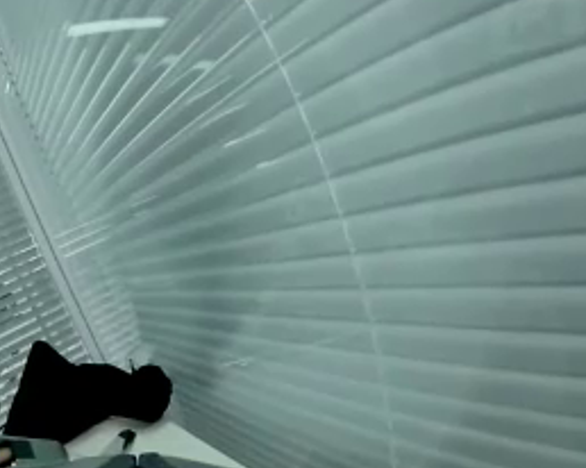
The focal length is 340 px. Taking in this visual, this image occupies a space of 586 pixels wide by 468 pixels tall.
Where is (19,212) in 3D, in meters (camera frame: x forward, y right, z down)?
(0.535, -0.525, -0.063)

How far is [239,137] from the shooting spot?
232mm

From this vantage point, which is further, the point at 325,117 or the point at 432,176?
the point at 325,117

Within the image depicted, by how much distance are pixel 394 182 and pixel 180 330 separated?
29.4cm

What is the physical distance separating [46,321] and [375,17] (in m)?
0.693

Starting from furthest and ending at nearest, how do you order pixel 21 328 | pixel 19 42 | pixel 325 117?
1. pixel 21 328
2. pixel 19 42
3. pixel 325 117

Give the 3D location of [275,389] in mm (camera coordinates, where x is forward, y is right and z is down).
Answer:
(301, -8, 139)

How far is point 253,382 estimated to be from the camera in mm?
320

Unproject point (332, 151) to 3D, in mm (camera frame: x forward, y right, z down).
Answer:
(200, 22, -44)

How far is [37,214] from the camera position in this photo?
0.539m

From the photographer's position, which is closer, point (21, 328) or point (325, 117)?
point (325, 117)

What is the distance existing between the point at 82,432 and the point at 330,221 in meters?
0.401

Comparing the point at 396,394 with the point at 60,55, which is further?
the point at 60,55

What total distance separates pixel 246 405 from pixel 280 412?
54 mm

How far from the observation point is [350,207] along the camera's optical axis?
20.6 centimetres

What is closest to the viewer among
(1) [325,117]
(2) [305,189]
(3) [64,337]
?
(1) [325,117]

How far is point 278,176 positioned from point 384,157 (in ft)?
0.225

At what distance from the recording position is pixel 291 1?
17.7cm

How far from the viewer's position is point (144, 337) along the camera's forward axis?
0.456 metres

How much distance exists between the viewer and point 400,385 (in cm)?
22.1

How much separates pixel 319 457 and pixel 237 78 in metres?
0.313

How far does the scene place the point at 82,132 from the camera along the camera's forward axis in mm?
355

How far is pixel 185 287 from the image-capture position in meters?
0.339
